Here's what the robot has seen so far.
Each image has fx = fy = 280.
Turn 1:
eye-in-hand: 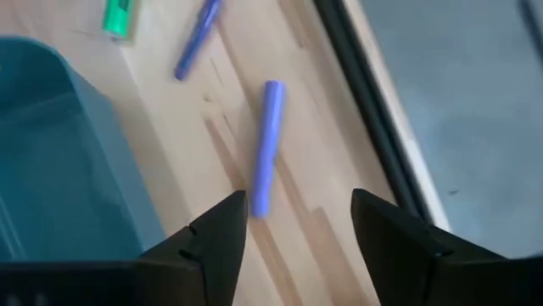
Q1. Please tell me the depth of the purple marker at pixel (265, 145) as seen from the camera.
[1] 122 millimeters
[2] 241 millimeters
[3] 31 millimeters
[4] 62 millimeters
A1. [2] 241 millimeters

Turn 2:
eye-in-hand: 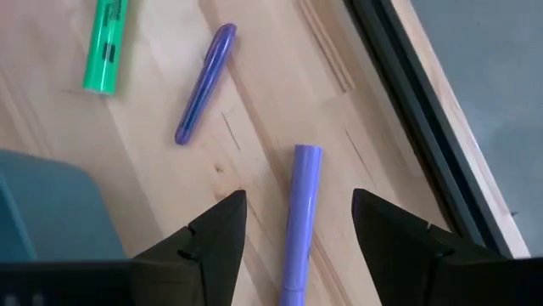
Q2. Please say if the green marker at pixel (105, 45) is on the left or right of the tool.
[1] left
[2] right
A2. [1] left

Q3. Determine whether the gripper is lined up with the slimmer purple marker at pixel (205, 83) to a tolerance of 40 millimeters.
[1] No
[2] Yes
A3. [1] No

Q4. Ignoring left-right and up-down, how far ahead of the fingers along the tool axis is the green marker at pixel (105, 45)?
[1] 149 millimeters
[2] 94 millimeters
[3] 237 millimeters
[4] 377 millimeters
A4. [2] 94 millimeters

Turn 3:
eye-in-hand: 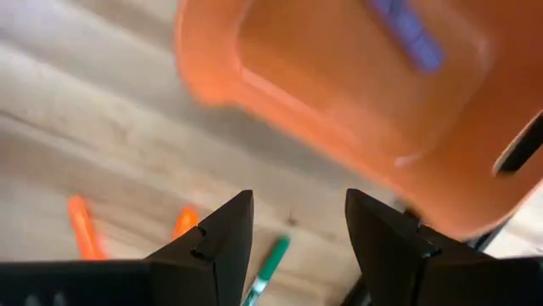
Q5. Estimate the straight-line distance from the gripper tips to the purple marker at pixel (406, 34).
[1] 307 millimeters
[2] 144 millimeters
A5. [2] 144 millimeters

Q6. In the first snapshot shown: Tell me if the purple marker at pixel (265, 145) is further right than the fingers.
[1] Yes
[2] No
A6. [2] No

